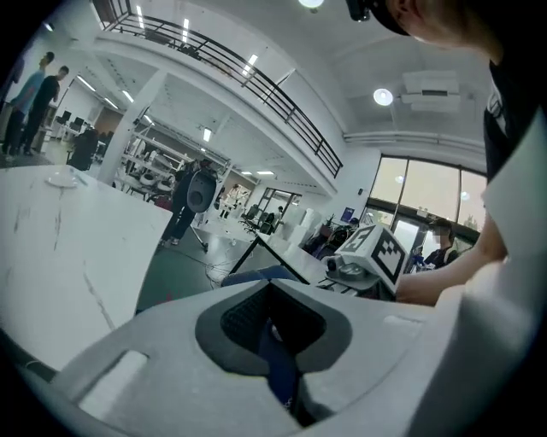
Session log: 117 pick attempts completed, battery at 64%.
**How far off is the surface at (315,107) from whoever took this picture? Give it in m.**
3.09 meters from the camera.

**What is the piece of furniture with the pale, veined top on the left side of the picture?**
A white marble-look table

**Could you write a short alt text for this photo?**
A fisheye view from a gripper in a bright, open workspace with people standing around and a railed upper level.

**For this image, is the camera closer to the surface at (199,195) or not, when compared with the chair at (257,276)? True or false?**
false

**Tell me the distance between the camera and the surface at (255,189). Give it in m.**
About 6.35 meters from the camera.

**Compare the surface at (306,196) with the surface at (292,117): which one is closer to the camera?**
The surface at (292,117) is the nearer one.

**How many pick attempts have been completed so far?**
117 pick attempts

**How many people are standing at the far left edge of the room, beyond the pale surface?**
At least two people are standing there.

